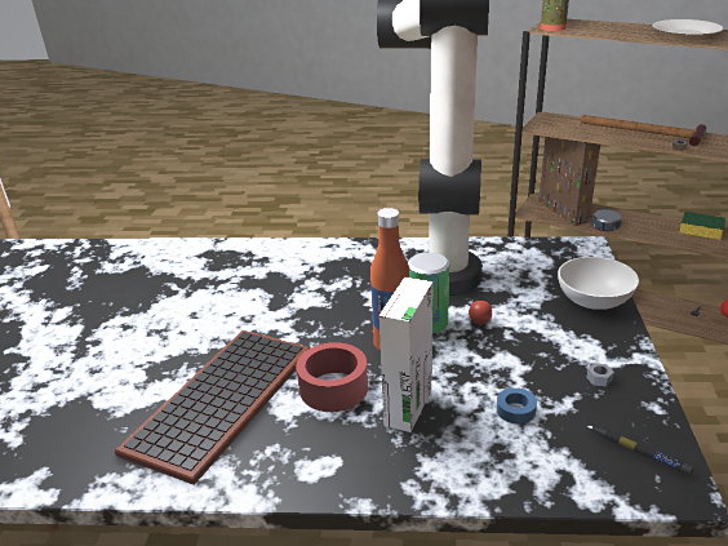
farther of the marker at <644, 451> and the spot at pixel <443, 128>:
the spot at pixel <443, 128>
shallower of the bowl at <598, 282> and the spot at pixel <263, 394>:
the spot at pixel <263, 394>
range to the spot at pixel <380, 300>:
106.2 centimetres
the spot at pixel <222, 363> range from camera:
108.2 centimetres
